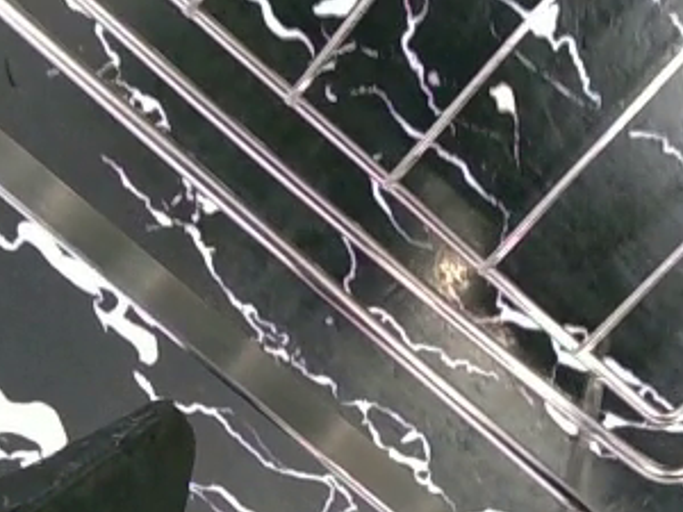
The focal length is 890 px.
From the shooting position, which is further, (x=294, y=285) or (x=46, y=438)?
(x=46, y=438)

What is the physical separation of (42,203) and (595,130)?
0.496 ft

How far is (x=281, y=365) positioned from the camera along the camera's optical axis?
25.2 cm

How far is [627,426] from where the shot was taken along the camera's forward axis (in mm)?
231

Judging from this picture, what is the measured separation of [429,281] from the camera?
0.236 meters

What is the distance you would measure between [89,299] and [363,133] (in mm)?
93

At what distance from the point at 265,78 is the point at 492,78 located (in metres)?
0.059

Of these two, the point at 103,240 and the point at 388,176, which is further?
the point at 103,240

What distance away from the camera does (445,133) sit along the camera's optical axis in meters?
0.228

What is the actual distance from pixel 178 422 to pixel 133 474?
2.4 cm

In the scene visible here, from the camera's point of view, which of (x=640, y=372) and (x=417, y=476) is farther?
(x=417, y=476)

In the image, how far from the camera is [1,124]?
0.257 metres

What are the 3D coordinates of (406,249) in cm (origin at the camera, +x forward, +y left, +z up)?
(23.6, -1.7, 0.2)

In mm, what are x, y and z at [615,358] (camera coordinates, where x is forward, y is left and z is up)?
(228, -73, -27)

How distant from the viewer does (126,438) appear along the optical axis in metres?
0.128

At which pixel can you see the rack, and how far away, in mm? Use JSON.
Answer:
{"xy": [665, 469], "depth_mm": 231}

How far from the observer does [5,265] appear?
10.46 inches

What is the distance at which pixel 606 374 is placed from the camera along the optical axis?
230mm
